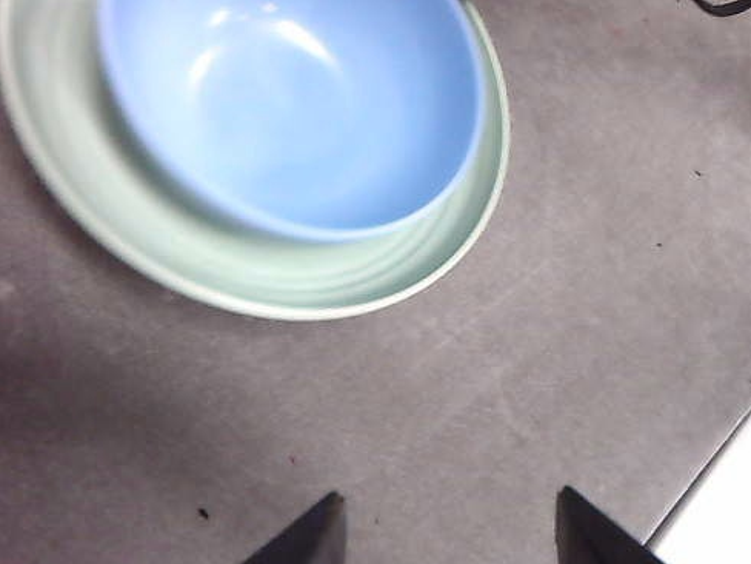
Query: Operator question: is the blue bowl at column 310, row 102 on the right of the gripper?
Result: no
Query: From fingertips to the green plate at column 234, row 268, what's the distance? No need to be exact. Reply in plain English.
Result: Roughly 0.22 m.
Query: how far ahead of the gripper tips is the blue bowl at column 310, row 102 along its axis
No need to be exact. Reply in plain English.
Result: About 0.26 m.
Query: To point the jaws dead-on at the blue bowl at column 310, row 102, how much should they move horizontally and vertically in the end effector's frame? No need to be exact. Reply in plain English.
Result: You'd move 0.07 m to the left and 0.06 m up.
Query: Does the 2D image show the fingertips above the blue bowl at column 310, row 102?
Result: No.
